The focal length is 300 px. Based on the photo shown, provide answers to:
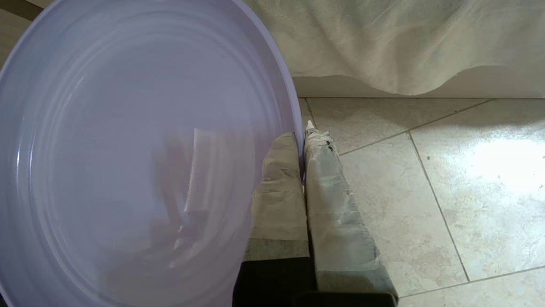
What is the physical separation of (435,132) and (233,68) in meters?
0.596

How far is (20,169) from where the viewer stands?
0.592ft

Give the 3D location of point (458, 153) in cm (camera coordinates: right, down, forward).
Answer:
(37.9, 0.1, 61.4)

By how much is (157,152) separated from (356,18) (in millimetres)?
197

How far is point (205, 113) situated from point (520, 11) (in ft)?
0.795

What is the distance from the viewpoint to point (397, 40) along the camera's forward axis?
275 millimetres

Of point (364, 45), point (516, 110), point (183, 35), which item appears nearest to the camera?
point (183, 35)

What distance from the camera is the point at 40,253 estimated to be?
0.173m

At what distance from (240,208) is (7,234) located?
0.133 metres

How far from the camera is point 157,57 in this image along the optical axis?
17.0 cm

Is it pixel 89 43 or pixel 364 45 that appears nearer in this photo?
pixel 89 43

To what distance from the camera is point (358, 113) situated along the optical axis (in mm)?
686

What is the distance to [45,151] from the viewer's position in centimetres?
18.4

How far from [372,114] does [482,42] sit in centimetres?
42.3

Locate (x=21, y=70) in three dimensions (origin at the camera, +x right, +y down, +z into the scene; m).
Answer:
(-0.141, -0.047, 0.173)

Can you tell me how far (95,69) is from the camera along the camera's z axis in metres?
0.179

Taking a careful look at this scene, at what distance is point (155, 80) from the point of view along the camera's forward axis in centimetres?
17.3

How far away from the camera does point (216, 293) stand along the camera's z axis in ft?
0.508

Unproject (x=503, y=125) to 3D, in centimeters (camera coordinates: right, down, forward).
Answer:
(45.2, -5.5, 58.7)

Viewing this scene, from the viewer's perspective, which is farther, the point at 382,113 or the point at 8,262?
the point at 382,113

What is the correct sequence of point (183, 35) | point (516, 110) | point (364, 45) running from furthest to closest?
1. point (516, 110)
2. point (364, 45)
3. point (183, 35)

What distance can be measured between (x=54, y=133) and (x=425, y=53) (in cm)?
30.5

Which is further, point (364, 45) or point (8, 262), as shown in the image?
point (364, 45)
